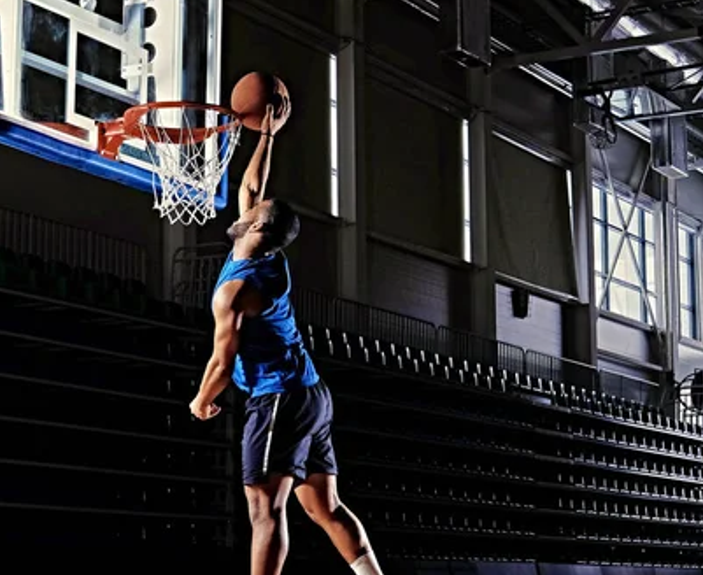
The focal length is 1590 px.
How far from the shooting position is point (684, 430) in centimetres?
2642

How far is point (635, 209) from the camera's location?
93.5ft

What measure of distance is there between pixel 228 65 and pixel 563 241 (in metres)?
8.90

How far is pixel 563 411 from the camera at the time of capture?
22.2 metres

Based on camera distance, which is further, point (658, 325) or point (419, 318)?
point (658, 325)

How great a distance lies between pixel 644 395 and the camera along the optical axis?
91.2 feet

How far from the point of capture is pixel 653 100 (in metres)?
27.2

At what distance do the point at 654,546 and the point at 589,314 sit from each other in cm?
388

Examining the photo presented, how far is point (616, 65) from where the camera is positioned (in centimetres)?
2602

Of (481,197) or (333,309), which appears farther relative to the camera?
(481,197)

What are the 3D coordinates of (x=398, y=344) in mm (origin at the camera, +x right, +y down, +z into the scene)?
(574, 692, 19270)

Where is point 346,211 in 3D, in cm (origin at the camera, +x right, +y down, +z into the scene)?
(-7, -94, 1951)

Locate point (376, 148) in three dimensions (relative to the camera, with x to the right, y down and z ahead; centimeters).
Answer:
(32, -181, 2067)

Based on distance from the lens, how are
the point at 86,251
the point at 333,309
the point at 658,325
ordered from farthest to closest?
the point at 658,325 → the point at 333,309 → the point at 86,251

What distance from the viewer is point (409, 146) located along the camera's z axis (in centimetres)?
2146

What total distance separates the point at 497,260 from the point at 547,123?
3.28 metres

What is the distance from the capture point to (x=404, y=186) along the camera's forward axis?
69.7 ft

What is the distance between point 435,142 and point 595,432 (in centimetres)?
500

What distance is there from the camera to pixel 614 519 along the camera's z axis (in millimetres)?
23091

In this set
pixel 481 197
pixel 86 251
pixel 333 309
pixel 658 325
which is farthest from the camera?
pixel 658 325

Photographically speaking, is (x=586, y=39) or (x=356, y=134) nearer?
(x=356, y=134)

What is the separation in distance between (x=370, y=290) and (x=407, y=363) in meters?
1.58

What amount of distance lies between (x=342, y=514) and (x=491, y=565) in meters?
12.2
